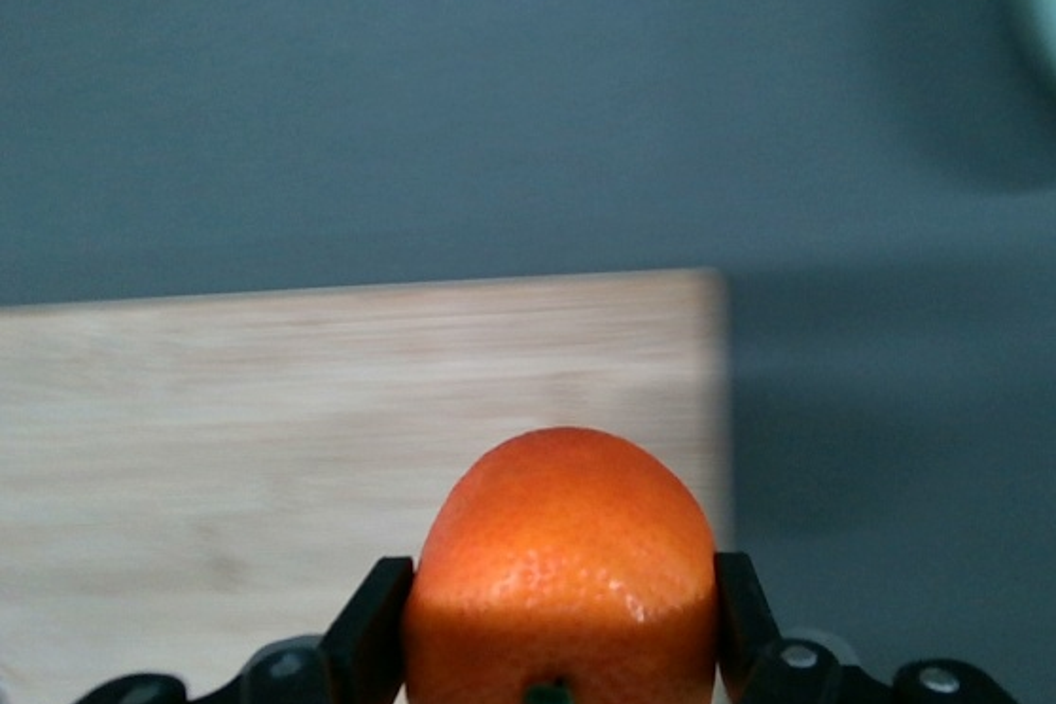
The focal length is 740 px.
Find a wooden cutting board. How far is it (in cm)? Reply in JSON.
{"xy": [216, 460], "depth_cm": 29.9}
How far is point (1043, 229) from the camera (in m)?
0.28
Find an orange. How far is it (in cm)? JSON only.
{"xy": [561, 612], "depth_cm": 12.6}
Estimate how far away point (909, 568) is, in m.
0.33
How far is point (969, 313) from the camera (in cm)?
29.2
